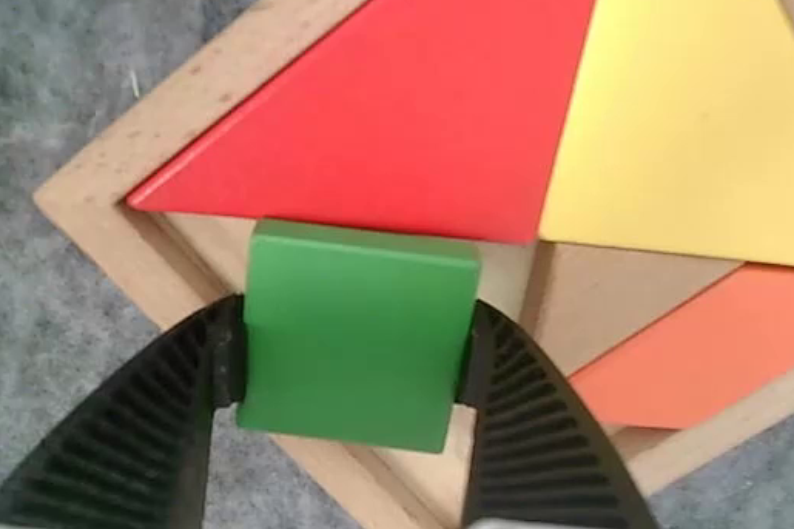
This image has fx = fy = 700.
Measure the width of the green square near [358, 313] from the image. Answer in centimeters. Answer in JSON. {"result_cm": 3.6}
Estimate depth: the square wooden tray near [273, 28]. Answer in centimeters. Answer in JSON. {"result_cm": 11.7}
